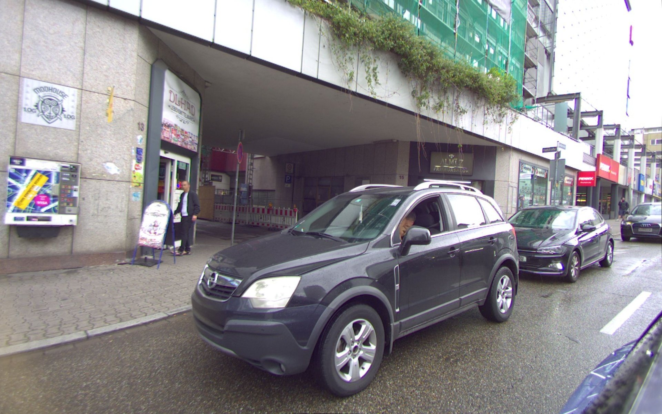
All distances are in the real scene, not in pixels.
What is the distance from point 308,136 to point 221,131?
174 inches

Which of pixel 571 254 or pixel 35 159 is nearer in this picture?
pixel 35 159

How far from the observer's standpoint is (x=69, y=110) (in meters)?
5.94

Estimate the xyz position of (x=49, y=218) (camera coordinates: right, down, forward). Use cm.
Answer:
(-459, 24, 566)

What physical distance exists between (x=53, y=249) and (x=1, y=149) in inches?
67.3

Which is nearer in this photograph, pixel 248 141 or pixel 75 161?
pixel 75 161

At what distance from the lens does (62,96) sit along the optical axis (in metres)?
5.88

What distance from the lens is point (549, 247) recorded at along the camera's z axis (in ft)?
21.2

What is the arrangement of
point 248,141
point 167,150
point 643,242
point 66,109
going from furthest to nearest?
1. point 248,141
2. point 643,242
3. point 167,150
4. point 66,109

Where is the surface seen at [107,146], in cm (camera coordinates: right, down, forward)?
(-403, -99, 629)

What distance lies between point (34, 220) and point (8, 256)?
697mm

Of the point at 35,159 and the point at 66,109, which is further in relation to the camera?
the point at 66,109

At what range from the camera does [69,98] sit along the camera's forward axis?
594 centimetres

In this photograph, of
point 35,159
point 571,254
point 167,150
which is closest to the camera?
point 35,159

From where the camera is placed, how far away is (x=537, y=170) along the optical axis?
17.4 meters

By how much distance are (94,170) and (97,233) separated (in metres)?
1.09

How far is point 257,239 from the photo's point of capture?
3.56 metres

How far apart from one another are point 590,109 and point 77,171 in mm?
31258

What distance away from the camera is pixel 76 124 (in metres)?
6.00

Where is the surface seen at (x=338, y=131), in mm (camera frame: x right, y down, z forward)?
(552, -3098, 15393)

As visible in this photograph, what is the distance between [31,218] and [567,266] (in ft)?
30.5

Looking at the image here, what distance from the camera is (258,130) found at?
16.3 metres

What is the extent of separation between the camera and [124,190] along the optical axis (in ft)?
21.2
